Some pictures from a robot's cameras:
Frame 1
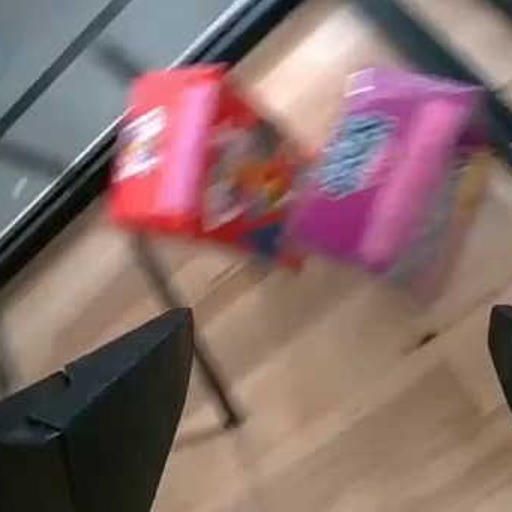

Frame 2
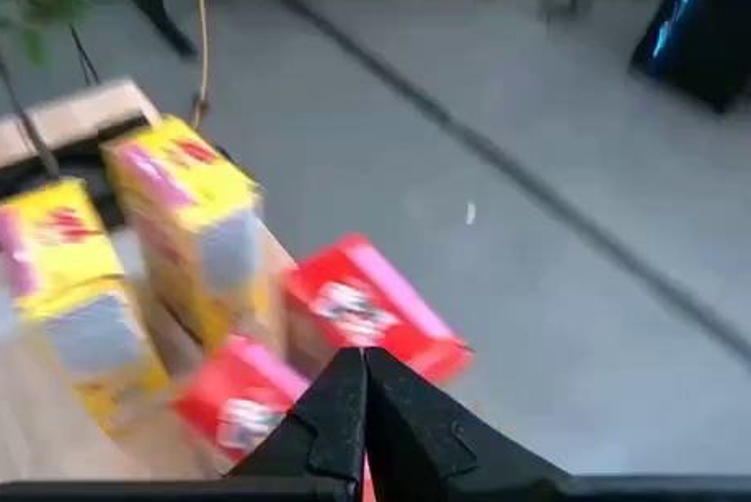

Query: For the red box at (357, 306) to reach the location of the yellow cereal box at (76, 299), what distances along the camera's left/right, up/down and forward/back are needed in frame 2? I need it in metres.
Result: Left: 0.11 m, then up: 0.00 m, then back: 0.00 m
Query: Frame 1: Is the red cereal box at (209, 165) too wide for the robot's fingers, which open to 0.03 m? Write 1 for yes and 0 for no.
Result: 1
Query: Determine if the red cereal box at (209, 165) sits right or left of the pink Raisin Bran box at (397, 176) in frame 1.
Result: Left
